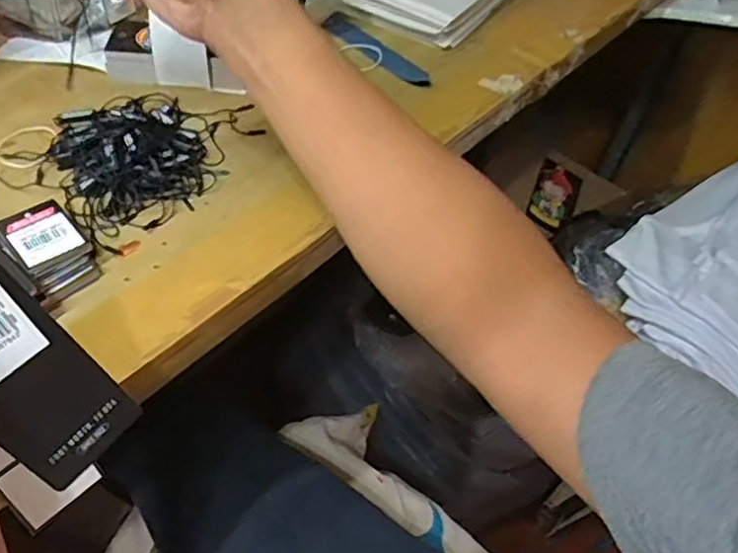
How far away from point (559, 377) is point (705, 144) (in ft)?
4.141

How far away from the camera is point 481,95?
529 mm

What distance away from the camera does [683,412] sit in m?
0.242

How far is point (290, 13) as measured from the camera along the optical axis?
0.957 feet

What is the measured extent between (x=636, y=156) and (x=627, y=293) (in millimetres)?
663

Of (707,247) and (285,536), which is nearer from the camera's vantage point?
(285,536)

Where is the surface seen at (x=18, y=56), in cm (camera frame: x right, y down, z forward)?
(-28.7, -17.6, 50.3)

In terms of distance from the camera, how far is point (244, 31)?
0.289 metres

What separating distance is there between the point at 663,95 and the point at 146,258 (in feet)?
3.537

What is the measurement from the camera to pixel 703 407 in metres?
0.242

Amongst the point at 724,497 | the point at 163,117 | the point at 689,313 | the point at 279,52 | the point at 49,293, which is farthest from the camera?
the point at 689,313

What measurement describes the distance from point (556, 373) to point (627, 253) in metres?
0.517

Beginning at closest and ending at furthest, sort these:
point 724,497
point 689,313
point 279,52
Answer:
point 724,497
point 279,52
point 689,313

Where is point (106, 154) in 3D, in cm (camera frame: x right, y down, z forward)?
(-17.8, -8.0, 41.2)

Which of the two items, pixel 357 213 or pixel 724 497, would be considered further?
pixel 357 213

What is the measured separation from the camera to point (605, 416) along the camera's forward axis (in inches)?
10.04

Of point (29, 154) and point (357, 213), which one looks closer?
point (357, 213)

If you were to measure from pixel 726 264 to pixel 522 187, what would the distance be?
400mm

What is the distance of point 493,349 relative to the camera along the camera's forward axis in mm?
300

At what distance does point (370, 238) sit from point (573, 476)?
148mm

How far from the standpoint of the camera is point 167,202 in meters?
0.403

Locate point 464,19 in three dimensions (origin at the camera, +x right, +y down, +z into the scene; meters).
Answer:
(0.080, -0.221, 0.582)

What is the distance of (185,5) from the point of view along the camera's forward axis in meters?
0.291
